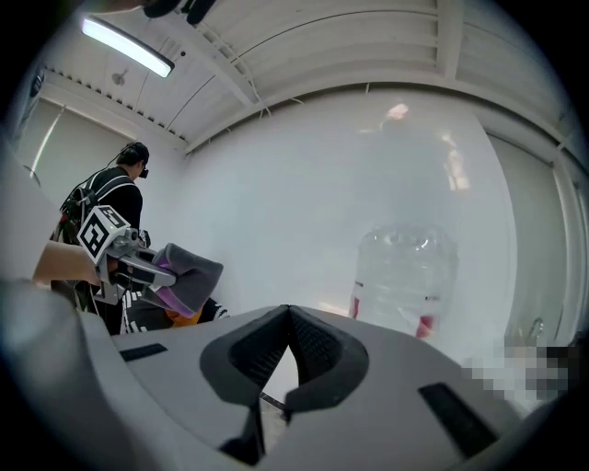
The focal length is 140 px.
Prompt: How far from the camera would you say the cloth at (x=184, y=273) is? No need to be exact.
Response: 8 in

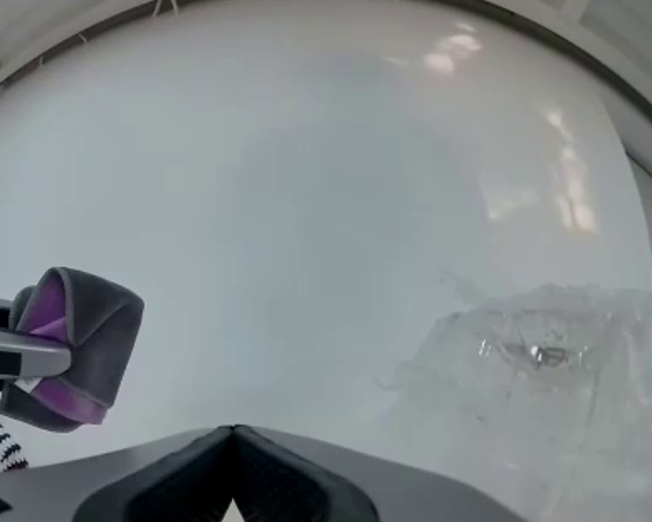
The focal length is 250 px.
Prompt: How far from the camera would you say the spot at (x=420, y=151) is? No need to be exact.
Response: 25 in

